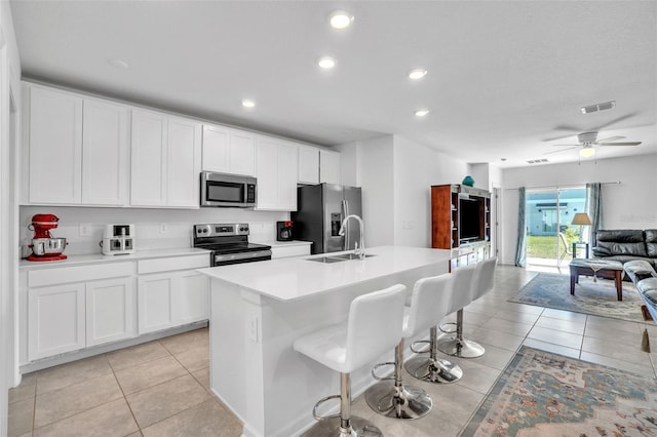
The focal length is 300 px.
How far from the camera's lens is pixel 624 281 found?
5797mm

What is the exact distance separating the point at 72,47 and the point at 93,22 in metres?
0.51

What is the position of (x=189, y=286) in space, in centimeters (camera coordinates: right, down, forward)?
(-154, 76, 337)

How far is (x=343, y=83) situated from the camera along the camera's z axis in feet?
9.73

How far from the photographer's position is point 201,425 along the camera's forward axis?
1909mm

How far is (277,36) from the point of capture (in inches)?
86.3

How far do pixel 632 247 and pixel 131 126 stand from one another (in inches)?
339

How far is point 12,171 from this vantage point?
2459 mm

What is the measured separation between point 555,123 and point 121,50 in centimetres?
517

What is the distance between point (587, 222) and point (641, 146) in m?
1.70

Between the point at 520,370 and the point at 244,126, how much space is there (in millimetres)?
4330

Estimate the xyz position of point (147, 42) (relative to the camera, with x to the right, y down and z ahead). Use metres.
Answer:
(-1.35, -1.31, 2.26)

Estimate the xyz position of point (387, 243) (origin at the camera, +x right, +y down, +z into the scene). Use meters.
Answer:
(0.96, 0.41, 4.92)

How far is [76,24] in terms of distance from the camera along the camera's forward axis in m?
2.05

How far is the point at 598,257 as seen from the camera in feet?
20.2

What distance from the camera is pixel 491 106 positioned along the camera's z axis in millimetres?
3602

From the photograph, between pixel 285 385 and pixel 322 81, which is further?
pixel 322 81

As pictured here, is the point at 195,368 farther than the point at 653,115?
No

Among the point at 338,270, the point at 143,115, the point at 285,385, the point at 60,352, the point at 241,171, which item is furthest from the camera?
the point at 241,171

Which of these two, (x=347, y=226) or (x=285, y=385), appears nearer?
(x=285, y=385)

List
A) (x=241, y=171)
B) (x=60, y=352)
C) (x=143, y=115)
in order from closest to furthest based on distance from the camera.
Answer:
(x=60, y=352) → (x=143, y=115) → (x=241, y=171)

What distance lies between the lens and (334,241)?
4.63m

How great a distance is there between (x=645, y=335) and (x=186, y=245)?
4.69 m
